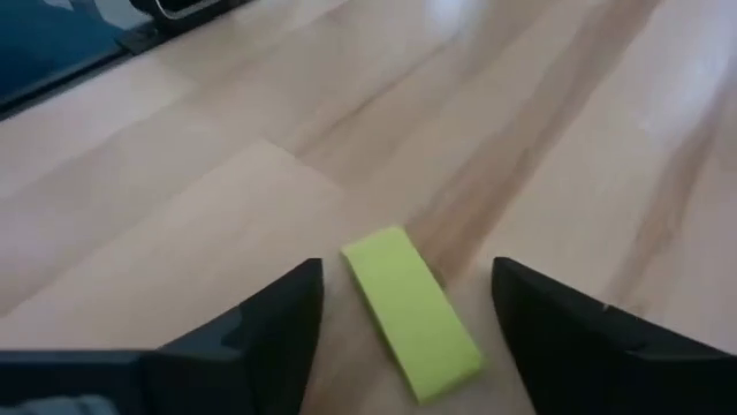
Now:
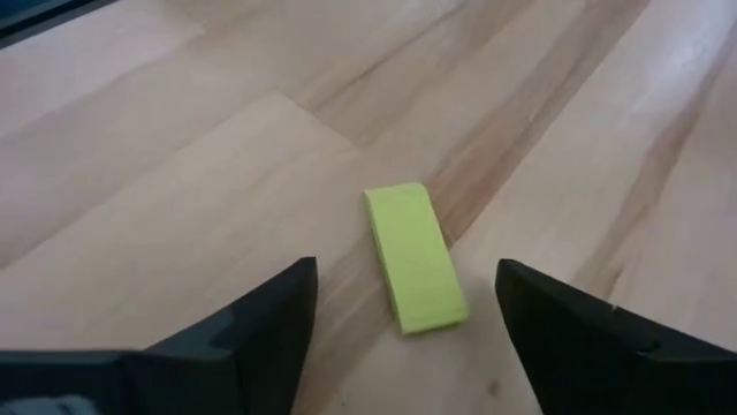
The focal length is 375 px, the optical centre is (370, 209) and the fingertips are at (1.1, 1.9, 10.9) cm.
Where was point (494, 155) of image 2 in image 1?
[491, 186]
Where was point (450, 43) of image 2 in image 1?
[444, 74]
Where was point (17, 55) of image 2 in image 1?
[27, 121]
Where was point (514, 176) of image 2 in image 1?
[512, 210]
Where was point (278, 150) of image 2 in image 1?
[263, 197]
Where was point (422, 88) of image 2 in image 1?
[413, 122]
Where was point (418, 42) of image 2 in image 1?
[410, 76]
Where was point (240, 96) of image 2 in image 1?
[228, 146]
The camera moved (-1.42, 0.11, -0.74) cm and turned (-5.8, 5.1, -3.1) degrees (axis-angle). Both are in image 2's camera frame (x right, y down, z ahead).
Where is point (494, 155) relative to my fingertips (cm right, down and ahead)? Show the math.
In image 1: (491, 186)
Lens distortion: small
Corrected for the turn = (491, 186) rotated by (5.8, -5.1, 3.1) degrees = (458, 154)
Parallax in x = 458 − 494 = -36 px
Pixels from centre = 458 − 370 = 88 px
Depth = (focal length × move right − pixels from centre × move ahead) / parallax = (375 × (-1.42) − 88 × (-0.74)) / (-36) = (-532.5 − (-65.12)) / (-36) = -467.38 / (-36) = 13.0 cm
Right of the camera = (x − centre x) × depth / focal length = (494 − 370) × 13.0 / 375 = 4.3 cm
Down from the camera = (y − centre y) × depth / focal length = (155 − 209) × 13.0 / 375 = -1.9 cm
Offset = (right, down, depth) − fingertips = (4.3, -1.9, 13.0) − (1.1, 1.9, 10.9) = (3.2, -3.8, 2.1) cm
Between the fingers? no
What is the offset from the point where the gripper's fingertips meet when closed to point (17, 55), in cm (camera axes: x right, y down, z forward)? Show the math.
In image 1: (27, 121)
Lens distortion: small
Corrected for the turn = (27, 121) rotated by (5.8, -5.1, 3.1) degrees = (-46, 47)
Parallax in x = -46 − 17 = -63 px
Pixels from centre = -46 − 370 = -416 px
Depth = (focal length × move right − pixels from centre × move ahead) / parallax = (375 × (-1.42) − (-416) × (-0.74)) / (-63) = (-532.5 − 307.84) / (-63) = -840.34 / (-63) = 13.3 cm
Right of the camera = (x − centre x) × depth / focal length = (17 − 370) × 13.3 / 375 = -12.5 cm
Down from the camera = (y − centre y) × depth / focal length = (55 − 209) × 13.3 / 375 = -5.5 cm
Offset = (right, down, depth) − fingertips = (-12.5, -5.5, 13.3) − (1.1, 1.9, 10.9) = (-13.6, -7.4, 2.4) cm
Between the fingers? no
